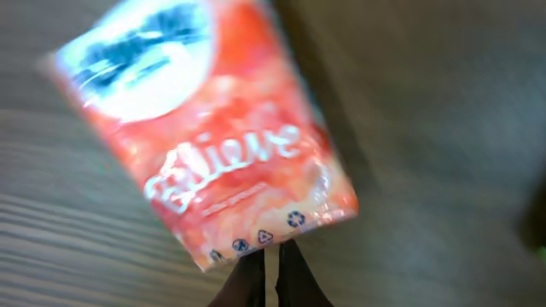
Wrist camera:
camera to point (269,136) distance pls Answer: It's roughly 0.072 m from the lens.
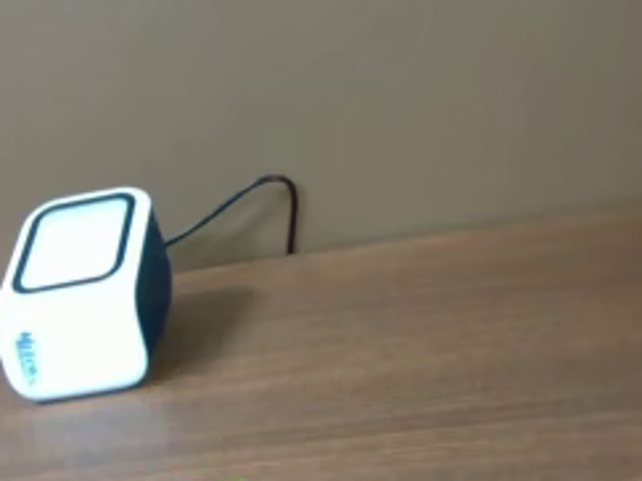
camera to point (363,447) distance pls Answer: It's roughly 0.417 m from the lens.
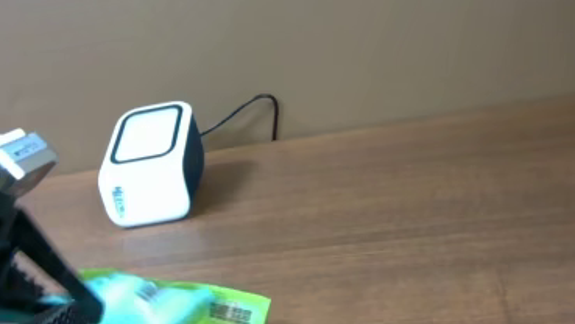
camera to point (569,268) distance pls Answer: It's roughly 0.338 m from the lens.
